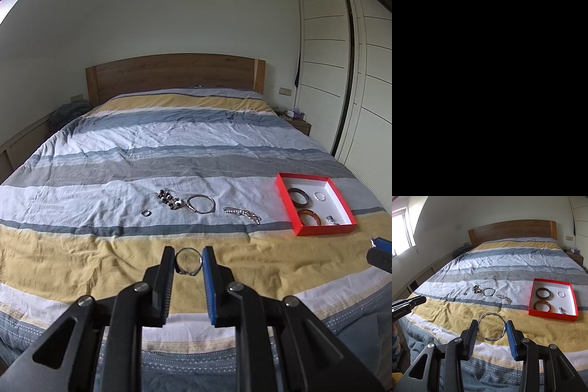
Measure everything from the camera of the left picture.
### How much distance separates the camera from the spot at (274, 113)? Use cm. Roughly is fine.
135 centimeters

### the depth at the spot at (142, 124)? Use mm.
976 millimeters

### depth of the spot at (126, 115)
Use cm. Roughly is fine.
117 centimeters

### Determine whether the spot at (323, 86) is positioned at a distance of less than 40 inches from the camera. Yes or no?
no

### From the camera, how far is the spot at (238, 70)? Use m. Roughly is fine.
1.55 meters

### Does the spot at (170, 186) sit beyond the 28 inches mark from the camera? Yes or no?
no

